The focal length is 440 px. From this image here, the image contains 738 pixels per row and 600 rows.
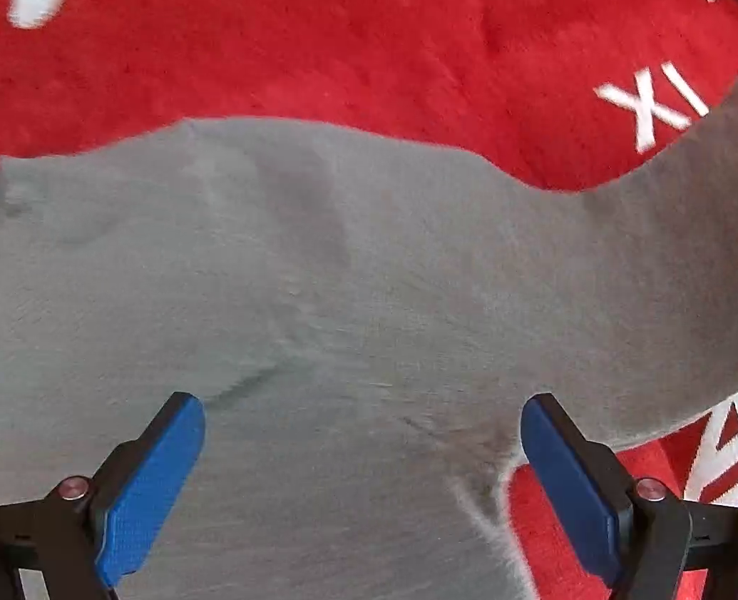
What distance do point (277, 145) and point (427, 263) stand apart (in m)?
0.078

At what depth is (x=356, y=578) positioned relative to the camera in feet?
0.394

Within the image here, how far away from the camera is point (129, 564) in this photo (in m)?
0.064

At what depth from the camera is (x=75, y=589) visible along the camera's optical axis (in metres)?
0.044

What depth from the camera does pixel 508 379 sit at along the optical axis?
0.150 metres

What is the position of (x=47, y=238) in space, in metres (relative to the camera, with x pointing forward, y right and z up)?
(0.150, -0.137, 0.024)

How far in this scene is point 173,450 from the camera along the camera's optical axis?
0.091 meters

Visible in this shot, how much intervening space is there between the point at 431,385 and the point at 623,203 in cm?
12.8

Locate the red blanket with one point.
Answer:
(287, 4)

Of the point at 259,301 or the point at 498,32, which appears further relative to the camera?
the point at 498,32

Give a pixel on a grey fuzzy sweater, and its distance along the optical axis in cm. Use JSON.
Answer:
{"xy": [330, 304], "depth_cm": 15.2}

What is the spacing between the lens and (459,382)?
0.486ft

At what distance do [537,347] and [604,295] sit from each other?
0.138ft

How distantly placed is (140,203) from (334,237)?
0.267 ft

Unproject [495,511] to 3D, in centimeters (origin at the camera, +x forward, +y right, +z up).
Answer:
(13.0, 4.2, -7.0)

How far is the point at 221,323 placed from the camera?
146 millimetres

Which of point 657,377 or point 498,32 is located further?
point 498,32

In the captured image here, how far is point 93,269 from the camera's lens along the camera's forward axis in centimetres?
14.8
